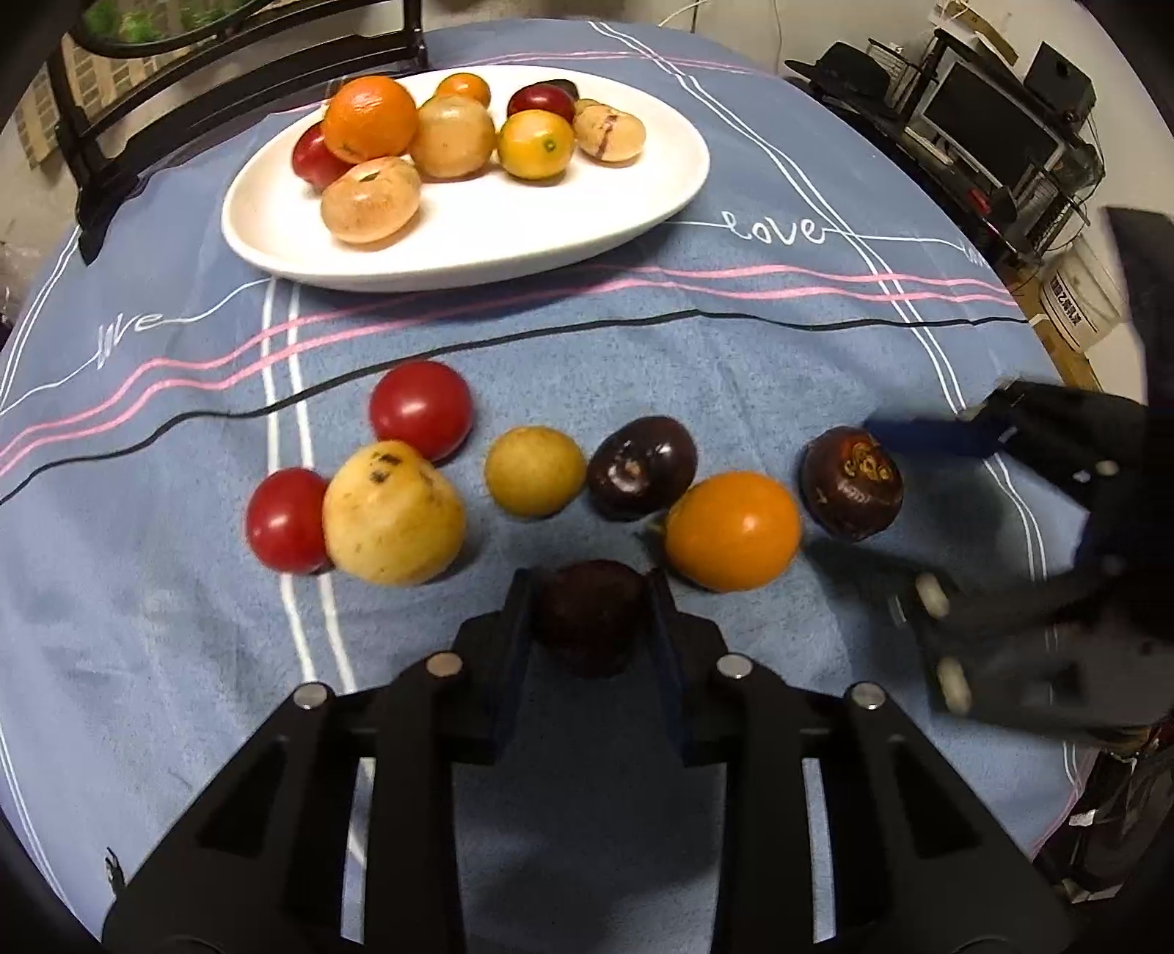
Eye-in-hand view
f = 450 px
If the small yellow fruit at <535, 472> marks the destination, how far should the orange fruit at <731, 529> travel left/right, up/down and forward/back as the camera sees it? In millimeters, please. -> 51 left, then 15 up, then 9 forward
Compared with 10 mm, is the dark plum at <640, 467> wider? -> yes
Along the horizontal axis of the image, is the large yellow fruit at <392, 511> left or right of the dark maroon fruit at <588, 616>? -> left
